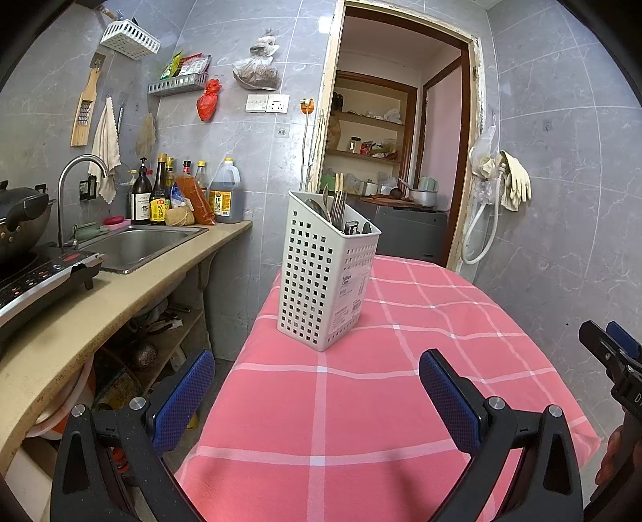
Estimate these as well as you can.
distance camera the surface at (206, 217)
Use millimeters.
Around 794 mm
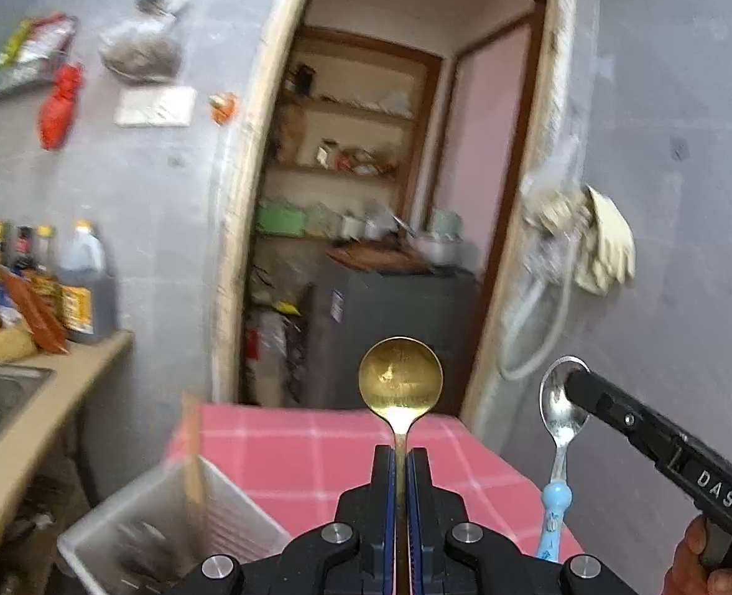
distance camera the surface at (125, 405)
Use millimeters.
Around 797 mm
